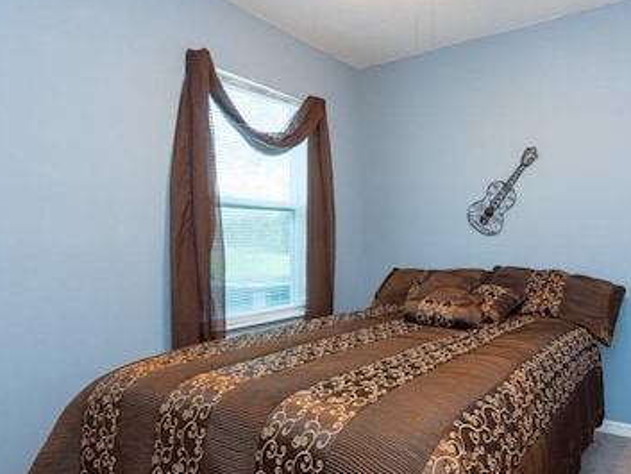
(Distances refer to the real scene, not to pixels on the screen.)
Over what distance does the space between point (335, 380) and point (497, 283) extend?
5.34 ft

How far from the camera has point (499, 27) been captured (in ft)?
9.34

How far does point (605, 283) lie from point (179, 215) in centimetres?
236

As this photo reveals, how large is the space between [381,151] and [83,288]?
7.44 feet

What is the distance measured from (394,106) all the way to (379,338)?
218 cm

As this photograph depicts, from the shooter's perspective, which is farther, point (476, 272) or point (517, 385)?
point (476, 272)

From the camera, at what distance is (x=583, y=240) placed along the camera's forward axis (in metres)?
2.51

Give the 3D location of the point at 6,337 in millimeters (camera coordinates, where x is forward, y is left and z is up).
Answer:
(2108, 1191, -406)

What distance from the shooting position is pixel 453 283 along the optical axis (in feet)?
8.58

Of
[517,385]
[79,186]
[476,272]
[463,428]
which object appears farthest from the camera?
[476,272]

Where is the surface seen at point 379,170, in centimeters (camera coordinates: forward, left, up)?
(366, -56, 54)

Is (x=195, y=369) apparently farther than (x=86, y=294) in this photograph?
No

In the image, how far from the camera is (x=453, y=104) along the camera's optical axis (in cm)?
317

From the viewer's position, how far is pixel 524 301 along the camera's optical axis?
2462 millimetres

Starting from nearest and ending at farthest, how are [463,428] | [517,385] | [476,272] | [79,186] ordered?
[463,428] → [517,385] → [79,186] → [476,272]

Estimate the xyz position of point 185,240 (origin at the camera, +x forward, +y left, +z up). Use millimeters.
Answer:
(2568, 641, -23)

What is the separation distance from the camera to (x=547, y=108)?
267cm

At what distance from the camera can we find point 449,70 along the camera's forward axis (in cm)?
319

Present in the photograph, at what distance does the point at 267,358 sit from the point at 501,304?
1.35m

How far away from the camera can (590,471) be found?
2008 millimetres

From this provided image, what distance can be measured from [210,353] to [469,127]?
2289 mm

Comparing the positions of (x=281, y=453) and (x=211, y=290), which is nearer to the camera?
(x=281, y=453)

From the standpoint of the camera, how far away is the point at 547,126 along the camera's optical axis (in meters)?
2.67
